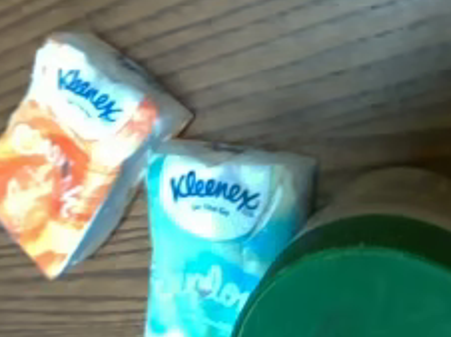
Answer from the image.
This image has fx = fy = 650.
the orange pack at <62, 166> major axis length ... 8 centimetres
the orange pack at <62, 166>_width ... 5 centimetres
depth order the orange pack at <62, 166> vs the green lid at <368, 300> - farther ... the orange pack
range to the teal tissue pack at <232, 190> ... 20 centimetres
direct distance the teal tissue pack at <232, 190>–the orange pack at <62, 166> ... 6 centimetres
